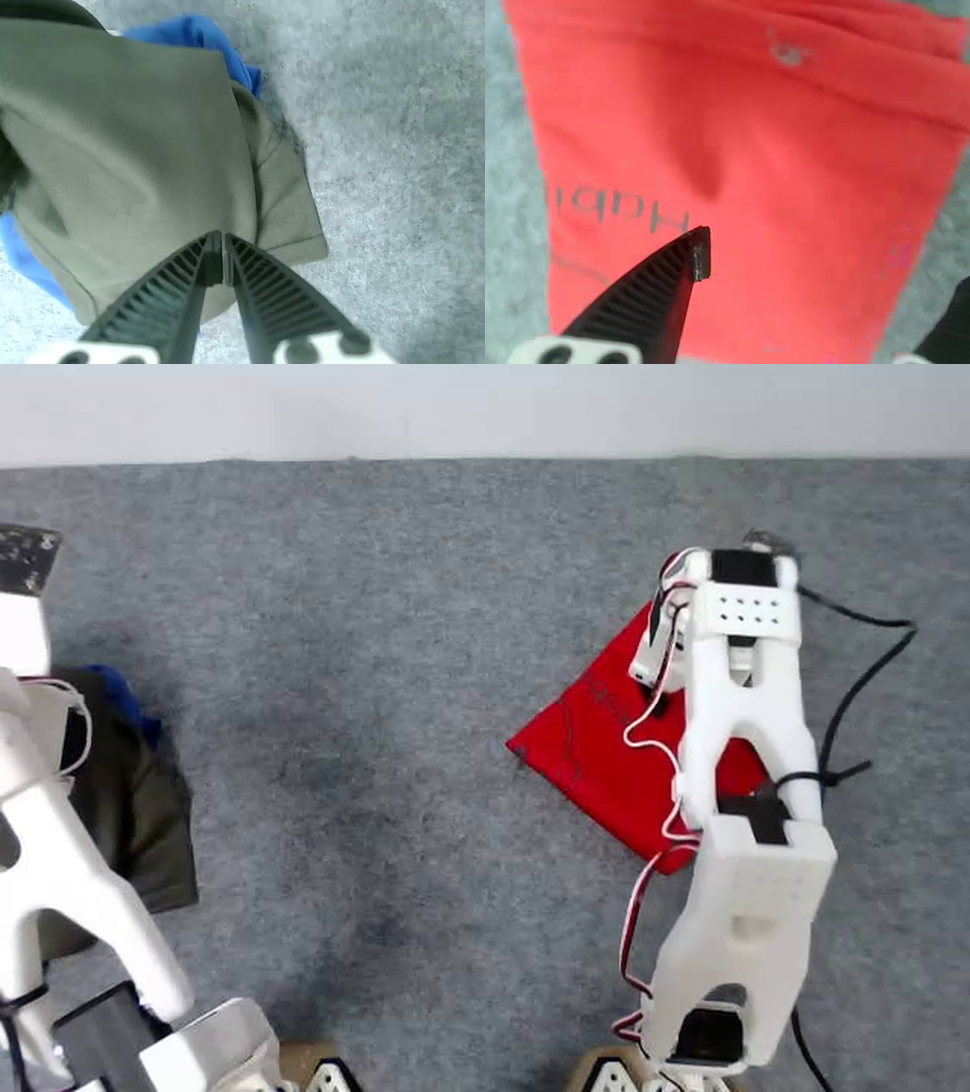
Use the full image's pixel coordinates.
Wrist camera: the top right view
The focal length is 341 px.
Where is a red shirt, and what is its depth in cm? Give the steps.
Position in the image: (788, 136)
Edge pixels: (546, 182), (950, 182)
Span in pixels = 950 − 546 = 404 px
True span ≈ 17.8 cm
Distance = focal length × true span ÷ span in pixels = 341 × 17.8 ÷ 404 = 15.0 cm
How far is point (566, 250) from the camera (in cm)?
16.2
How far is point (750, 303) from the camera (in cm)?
17.2
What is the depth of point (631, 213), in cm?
15.4
